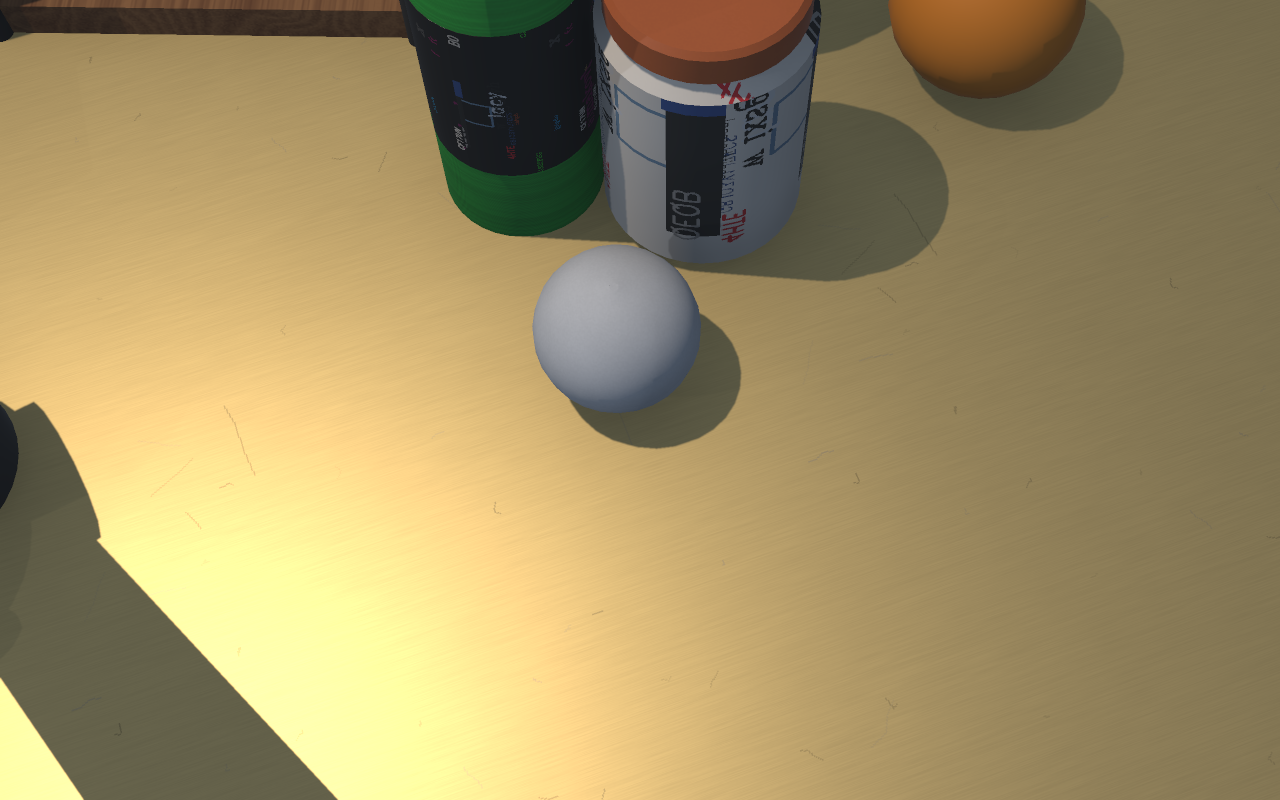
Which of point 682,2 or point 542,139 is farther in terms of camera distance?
point 542,139

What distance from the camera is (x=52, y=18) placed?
622 millimetres

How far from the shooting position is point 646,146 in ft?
1.693

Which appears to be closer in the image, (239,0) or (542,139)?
(542,139)

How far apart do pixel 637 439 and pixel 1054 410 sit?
0.145m

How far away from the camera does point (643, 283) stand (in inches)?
20.16

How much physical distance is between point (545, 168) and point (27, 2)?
0.751ft

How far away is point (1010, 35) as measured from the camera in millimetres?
558

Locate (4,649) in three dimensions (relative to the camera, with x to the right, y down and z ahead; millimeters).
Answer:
(-208, 82, 520)

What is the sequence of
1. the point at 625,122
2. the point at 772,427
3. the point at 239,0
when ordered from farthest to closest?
the point at 239,0 > the point at 772,427 > the point at 625,122

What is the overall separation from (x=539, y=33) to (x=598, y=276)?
0.079m

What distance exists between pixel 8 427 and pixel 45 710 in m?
0.099

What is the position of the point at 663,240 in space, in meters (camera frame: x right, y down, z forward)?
(0.008, -0.057, 0.563)

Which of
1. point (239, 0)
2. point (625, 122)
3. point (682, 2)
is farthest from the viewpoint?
point (239, 0)

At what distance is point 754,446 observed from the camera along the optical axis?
547 millimetres

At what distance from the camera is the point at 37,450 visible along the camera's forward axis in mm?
551

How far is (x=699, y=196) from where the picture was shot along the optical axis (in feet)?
1.747

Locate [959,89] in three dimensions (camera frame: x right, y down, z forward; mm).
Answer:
(117, -114, 583)

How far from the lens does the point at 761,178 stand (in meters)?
0.532

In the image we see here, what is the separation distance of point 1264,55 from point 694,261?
241mm

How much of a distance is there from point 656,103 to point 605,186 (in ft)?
0.296

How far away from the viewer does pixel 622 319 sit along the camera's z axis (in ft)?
1.663
